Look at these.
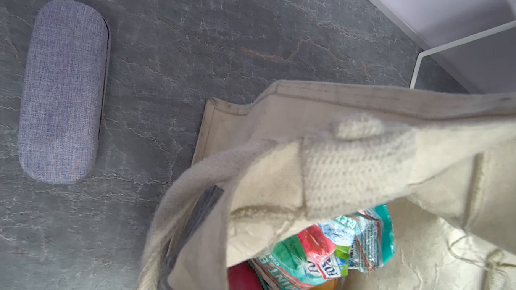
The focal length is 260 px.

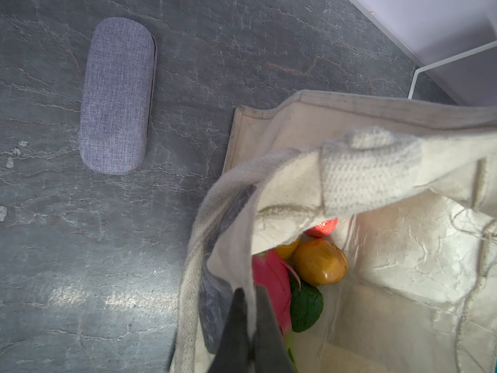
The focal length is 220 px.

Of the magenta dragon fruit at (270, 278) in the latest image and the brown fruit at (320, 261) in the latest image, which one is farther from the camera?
The brown fruit is more distant.
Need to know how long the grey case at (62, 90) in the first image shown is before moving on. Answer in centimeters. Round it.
I'd say 16 cm.
